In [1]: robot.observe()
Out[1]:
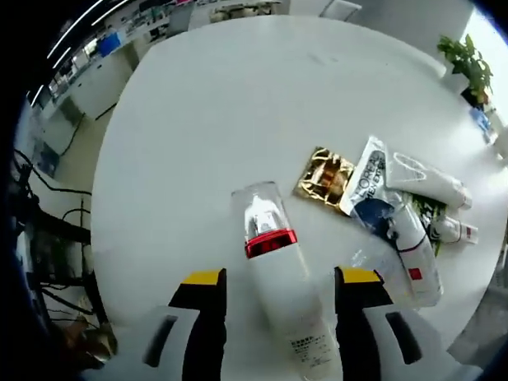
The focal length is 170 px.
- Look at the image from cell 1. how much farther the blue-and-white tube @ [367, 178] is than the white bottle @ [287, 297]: 62 millimeters
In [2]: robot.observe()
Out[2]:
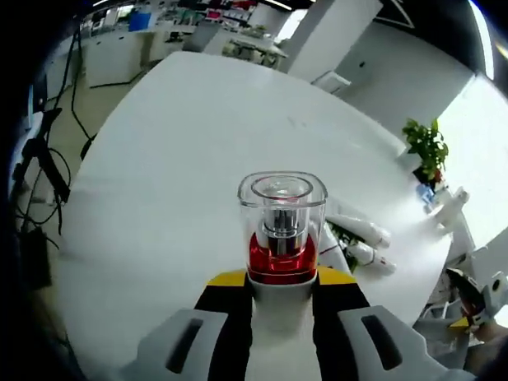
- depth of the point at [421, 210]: 508 millimeters
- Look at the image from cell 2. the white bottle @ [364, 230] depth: 257 millimeters
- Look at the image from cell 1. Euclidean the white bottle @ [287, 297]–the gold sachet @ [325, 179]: 114 millimeters
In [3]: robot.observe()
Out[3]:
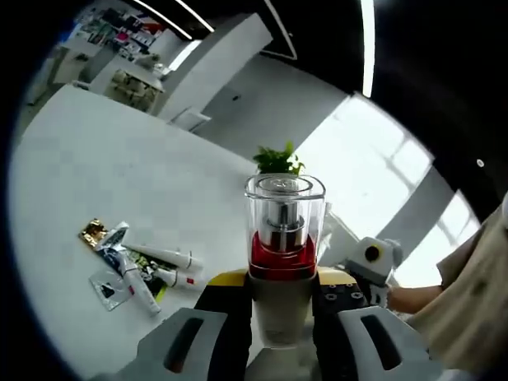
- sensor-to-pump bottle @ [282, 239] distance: 86 millimeters
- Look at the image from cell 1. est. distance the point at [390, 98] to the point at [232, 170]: 306 millimeters
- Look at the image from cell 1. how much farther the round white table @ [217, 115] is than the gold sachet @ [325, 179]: 47 millimeters
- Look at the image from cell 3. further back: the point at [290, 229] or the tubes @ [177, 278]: the tubes @ [177, 278]
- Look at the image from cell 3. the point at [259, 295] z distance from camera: 87 millimeters
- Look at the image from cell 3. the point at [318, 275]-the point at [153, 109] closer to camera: the point at [318, 275]
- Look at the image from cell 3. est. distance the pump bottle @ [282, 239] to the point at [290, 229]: 7 millimeters
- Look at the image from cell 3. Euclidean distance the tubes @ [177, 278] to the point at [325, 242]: 1286 millimeters
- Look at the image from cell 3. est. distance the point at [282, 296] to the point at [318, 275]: 24 millimeters
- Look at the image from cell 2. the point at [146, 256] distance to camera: 155 millimeters
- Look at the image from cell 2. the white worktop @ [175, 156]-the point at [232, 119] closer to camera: the white worktop @ [175, 156]
